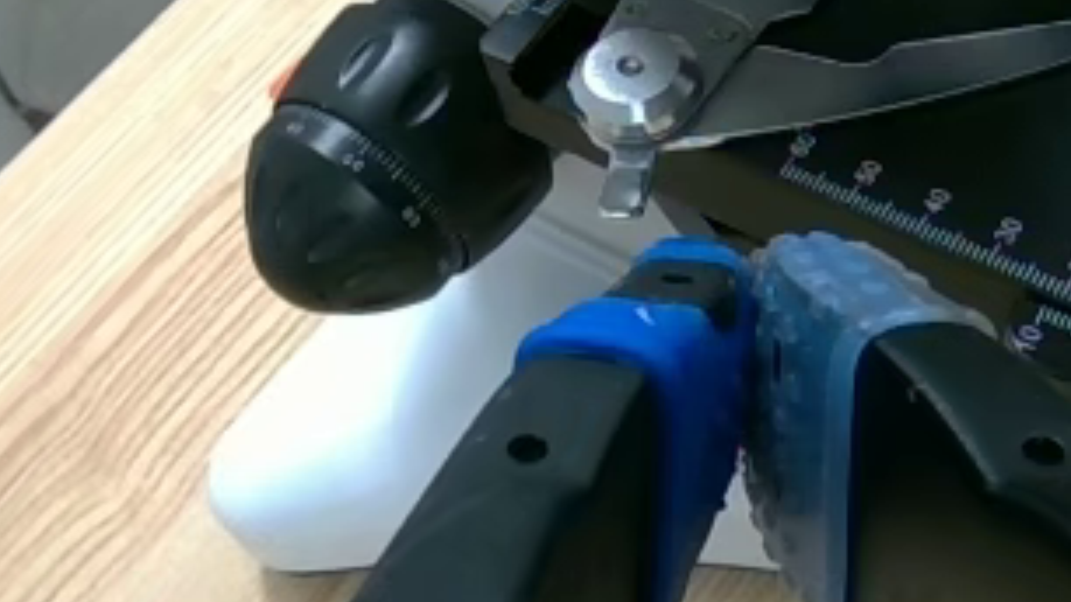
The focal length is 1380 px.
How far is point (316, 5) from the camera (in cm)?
49.1
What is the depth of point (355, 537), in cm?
33.7
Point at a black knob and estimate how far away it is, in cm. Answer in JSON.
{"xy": [386, 176], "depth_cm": 25.3}
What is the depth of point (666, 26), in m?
0.195
